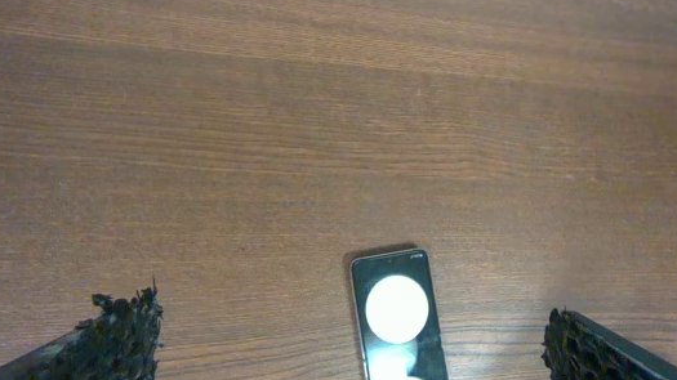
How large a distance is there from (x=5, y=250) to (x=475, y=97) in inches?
16.55

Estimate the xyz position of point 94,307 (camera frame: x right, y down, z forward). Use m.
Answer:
(-0.183, 0.088, 0.324)

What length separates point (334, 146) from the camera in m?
0.381

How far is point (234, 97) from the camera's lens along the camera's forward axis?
1.215 ft

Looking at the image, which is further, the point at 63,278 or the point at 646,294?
the point at 646,294

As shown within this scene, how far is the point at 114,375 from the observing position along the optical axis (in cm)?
8.3

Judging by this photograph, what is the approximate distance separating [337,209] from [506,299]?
0.183 meters

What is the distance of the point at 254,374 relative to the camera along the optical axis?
1.109ft

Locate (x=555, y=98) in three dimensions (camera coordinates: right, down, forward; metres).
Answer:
(0.235, -0.099, 0.438)

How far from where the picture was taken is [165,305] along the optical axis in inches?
13.14

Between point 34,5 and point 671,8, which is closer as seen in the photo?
point 34,5

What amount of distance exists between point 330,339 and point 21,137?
29.2 centimetres

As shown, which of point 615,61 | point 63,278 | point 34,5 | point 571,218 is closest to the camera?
point 63,278

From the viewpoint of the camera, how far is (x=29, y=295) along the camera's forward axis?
318 millimetres

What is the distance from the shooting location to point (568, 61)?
17.68 inches

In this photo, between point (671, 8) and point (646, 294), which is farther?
point (671, 8)

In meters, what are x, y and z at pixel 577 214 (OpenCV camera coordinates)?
(0.248, 0.025, 0.421)

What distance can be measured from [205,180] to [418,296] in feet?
0.686

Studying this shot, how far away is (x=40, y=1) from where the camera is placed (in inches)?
13.83

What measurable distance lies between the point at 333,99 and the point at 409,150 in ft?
0.281

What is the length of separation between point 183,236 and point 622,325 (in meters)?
0.431

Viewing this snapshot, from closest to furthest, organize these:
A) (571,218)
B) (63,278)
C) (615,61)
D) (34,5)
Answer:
(63,278), (34,5), (571,218), (615,61)

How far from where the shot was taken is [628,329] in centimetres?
41.1
